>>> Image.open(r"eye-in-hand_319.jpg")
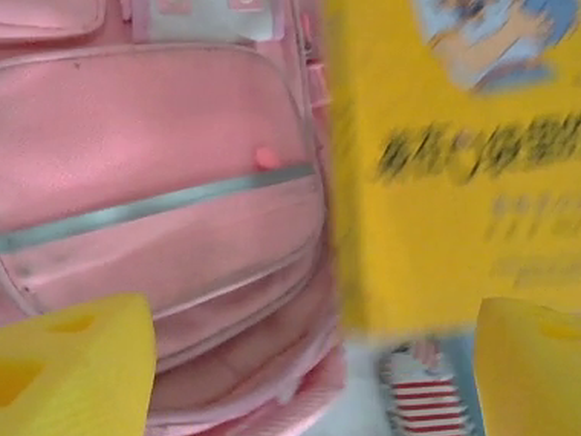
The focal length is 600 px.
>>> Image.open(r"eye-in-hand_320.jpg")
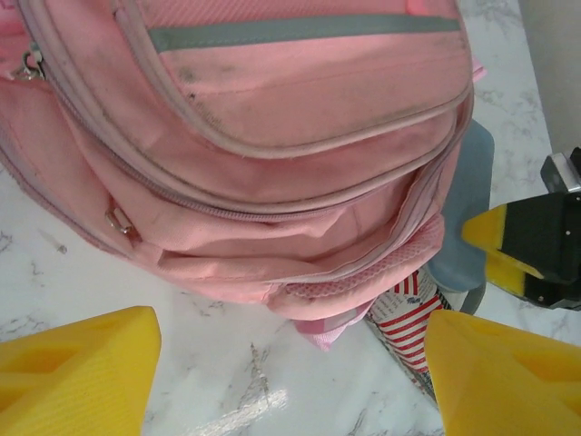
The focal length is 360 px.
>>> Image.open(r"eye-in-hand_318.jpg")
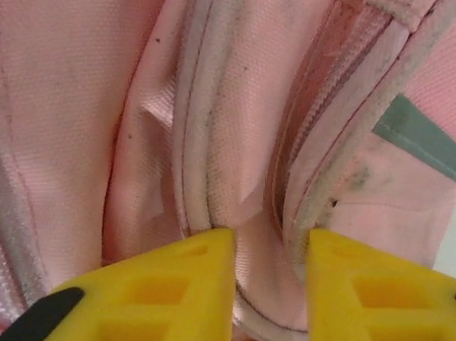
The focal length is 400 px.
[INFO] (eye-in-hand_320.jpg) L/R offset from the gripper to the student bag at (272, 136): 1.0 cm left.
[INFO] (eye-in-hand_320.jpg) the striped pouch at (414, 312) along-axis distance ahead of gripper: 13.3 cm.
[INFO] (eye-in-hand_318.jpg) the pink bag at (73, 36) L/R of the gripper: Left.
